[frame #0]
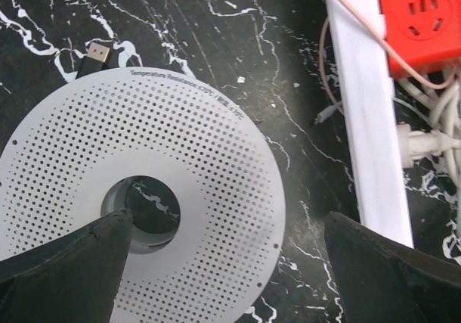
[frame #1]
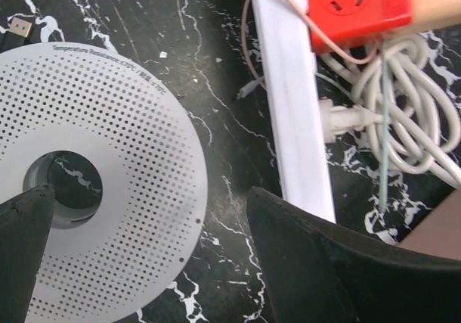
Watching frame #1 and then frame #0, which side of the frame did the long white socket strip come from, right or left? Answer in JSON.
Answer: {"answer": "left"}
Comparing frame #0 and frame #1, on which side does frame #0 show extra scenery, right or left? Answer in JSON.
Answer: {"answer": "left"}
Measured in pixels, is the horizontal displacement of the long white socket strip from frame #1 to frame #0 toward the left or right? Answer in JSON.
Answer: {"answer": "right"}
